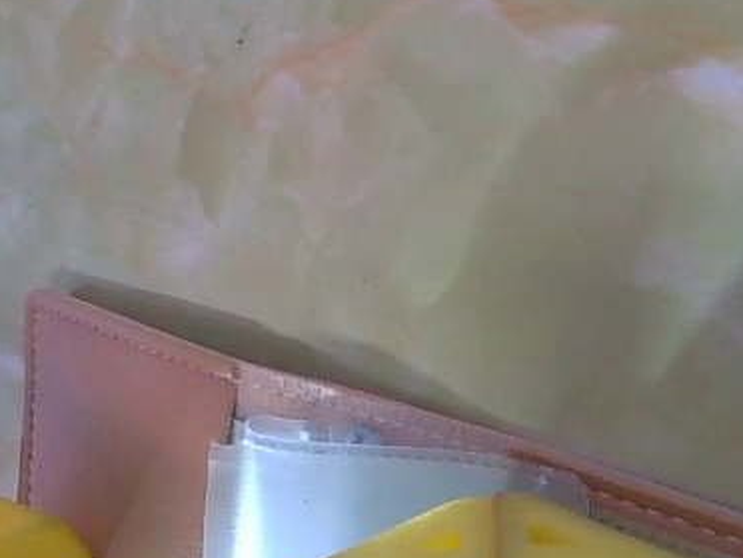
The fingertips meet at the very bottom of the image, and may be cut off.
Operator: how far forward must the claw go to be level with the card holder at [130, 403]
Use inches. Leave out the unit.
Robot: 1.6
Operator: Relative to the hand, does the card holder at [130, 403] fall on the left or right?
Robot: left
